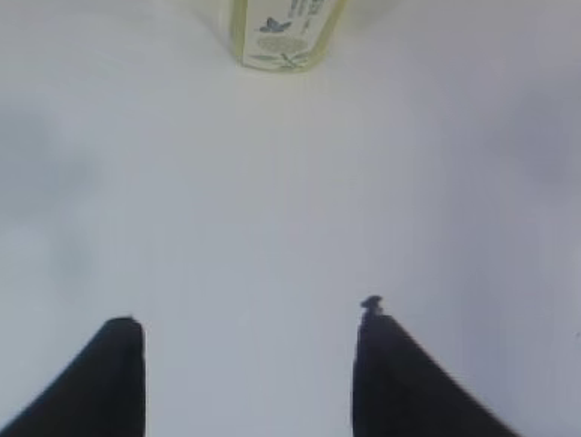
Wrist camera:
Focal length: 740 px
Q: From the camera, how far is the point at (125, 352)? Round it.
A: 4in
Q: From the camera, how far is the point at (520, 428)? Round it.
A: 17in
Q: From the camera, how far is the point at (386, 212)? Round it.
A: 18in
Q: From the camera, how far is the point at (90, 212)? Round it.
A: 17in
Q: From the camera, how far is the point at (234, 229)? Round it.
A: 17in
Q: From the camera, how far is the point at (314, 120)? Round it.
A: 18in
